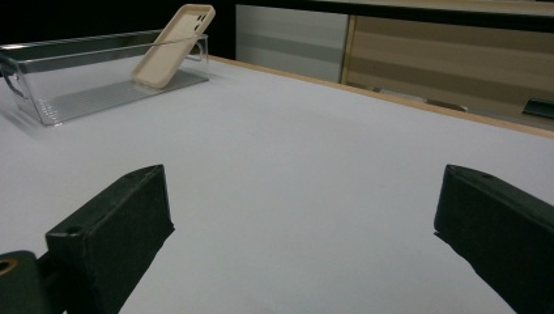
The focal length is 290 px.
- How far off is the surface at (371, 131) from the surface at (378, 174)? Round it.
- about 9 cm
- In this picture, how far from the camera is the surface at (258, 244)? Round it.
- about 19 cm
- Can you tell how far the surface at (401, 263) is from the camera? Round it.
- about 18 cm
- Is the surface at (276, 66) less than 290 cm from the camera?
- yes
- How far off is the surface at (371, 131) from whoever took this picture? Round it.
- about 35 cm
